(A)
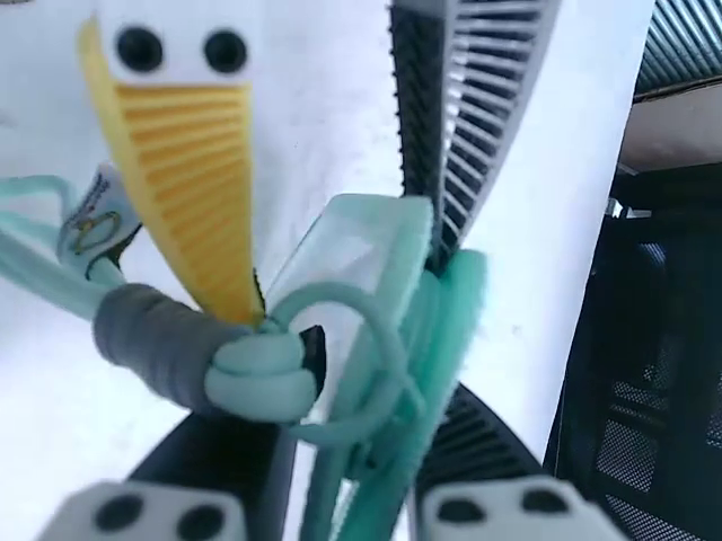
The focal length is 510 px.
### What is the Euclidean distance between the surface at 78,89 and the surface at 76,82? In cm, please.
0.3

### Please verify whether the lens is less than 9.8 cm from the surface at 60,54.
no

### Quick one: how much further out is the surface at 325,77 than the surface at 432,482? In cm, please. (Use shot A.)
22.8

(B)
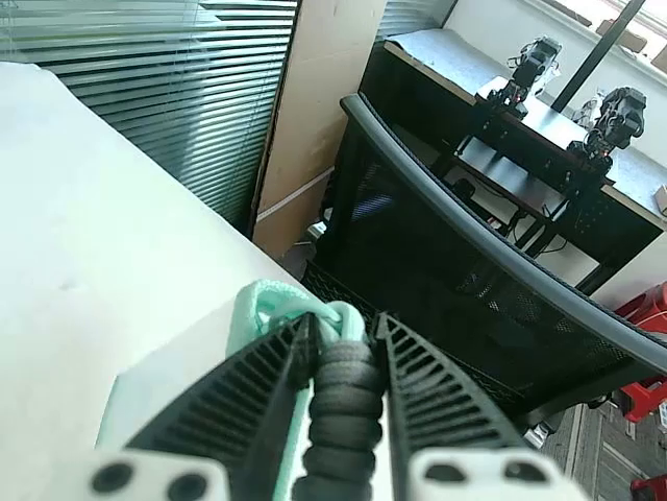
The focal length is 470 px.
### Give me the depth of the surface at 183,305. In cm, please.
49.5

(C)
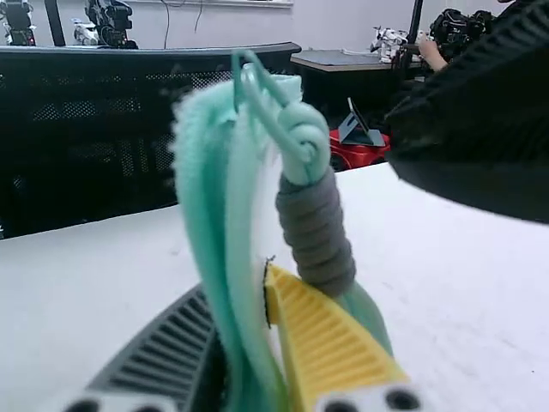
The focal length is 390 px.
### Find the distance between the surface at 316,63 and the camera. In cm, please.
188.0

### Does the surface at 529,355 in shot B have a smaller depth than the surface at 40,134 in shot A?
no

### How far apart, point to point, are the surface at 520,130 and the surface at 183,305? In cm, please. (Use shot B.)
92.9

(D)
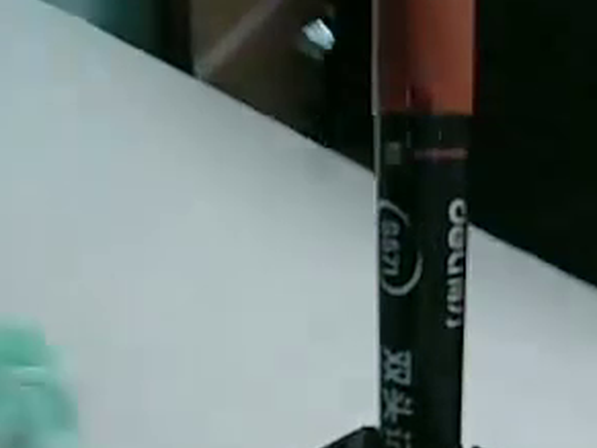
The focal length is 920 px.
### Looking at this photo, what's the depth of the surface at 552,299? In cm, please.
47.0

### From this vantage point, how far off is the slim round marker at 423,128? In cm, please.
12.3

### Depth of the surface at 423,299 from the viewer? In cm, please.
12.6

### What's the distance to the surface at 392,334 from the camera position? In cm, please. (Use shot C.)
32.3

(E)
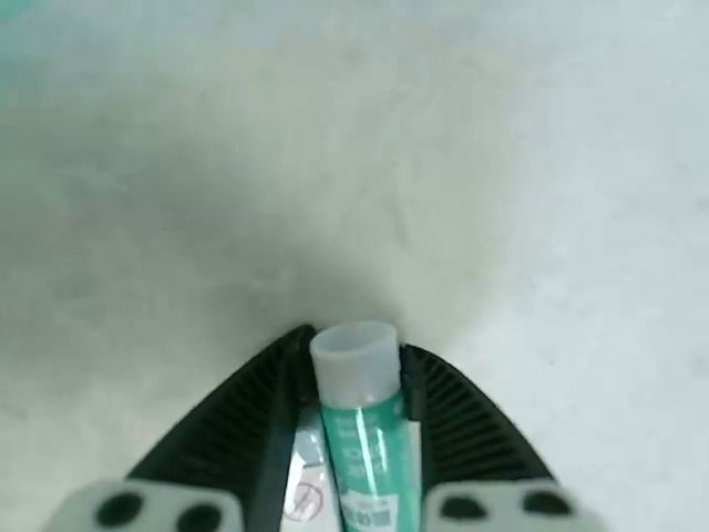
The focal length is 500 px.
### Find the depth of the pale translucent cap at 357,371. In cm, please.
11.2

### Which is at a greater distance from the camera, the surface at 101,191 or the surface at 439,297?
surface at 439,297

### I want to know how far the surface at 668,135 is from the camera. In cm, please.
14.1

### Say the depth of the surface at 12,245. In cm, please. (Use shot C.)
42.9

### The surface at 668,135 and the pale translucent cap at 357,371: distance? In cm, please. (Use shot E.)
11.0

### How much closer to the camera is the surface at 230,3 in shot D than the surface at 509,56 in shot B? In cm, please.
36.1

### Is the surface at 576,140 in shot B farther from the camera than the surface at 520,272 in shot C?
yes

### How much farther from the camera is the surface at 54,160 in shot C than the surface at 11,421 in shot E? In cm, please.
39.4

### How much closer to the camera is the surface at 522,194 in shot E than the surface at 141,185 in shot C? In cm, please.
46.6

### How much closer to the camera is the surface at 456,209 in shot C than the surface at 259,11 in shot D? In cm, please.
94.0

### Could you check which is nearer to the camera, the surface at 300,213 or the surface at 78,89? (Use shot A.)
surface at 78,89

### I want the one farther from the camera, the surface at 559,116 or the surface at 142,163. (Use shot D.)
surface at 559,116

